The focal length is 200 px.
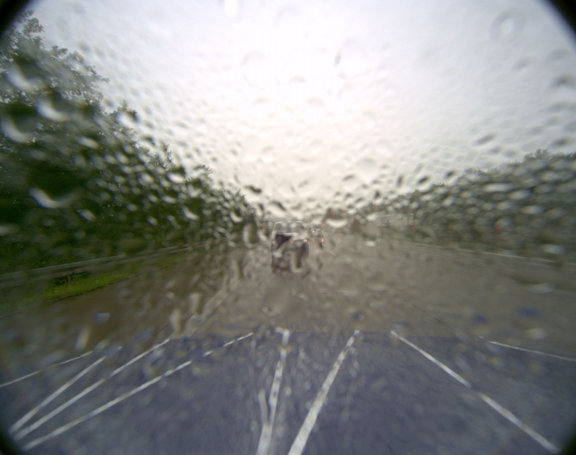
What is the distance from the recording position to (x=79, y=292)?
536 cm

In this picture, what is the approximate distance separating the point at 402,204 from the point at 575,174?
41636 mm

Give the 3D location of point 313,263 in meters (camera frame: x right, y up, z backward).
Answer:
(1.10, -1.52, -9.18)

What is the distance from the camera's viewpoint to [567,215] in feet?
85.1

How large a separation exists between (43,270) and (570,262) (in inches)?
798

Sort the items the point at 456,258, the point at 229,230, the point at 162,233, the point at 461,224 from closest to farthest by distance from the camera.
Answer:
the point at 456,258, the point at 162,233, the point at 229,230, the point at 461,224

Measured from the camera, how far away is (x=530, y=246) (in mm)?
9253

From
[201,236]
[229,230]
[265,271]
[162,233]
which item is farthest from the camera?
[229,230]

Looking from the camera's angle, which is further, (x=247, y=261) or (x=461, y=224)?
(x=461, y=224)

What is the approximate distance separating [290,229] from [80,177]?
1172cm

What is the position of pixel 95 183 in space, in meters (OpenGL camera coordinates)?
(-9.59, 2.27, -10.00)

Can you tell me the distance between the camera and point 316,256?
1108 centimetres

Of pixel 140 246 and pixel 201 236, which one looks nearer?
pixel 140 246

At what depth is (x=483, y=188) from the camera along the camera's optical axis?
38968mm

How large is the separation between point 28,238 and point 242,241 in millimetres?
16760

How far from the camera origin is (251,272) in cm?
766

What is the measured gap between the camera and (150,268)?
854 centimetres

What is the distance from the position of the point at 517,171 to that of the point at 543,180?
15.7ft

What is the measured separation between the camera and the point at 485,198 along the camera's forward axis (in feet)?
130

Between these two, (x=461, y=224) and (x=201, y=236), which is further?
(x=461, y=224)

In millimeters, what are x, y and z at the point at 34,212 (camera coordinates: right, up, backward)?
(-9731, 642, -7741)

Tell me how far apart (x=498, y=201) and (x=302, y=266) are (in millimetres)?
49983

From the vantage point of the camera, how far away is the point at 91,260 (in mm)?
9435
